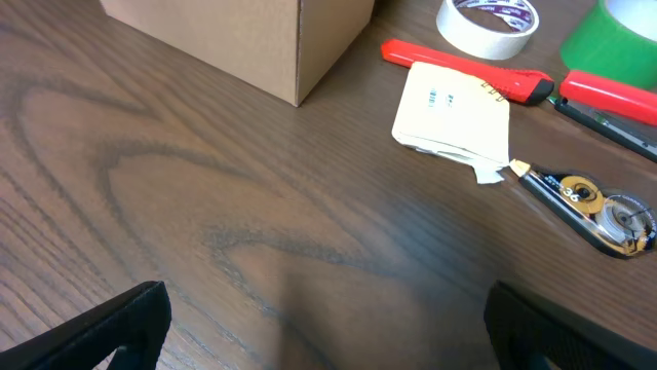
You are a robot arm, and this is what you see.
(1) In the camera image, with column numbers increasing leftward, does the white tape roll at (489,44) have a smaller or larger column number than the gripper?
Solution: smaller
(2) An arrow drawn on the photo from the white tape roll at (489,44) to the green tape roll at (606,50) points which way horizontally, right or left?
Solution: right
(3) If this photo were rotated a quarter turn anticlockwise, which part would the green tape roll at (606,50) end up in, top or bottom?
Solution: top
